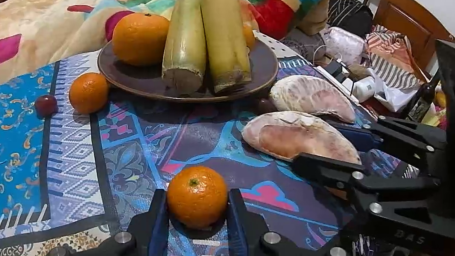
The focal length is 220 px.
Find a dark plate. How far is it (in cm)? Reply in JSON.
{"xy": [126, 77], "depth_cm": 20.0}
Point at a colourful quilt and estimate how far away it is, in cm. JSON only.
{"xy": [28, 26], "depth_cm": 37.3}
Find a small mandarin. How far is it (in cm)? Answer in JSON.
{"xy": [197, 198], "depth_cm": 10.5}
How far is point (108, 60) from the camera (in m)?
0.211
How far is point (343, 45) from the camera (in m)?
0.724
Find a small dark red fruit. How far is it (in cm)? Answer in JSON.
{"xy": [46, 105], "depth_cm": 16.9}
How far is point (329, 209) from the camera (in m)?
0.126
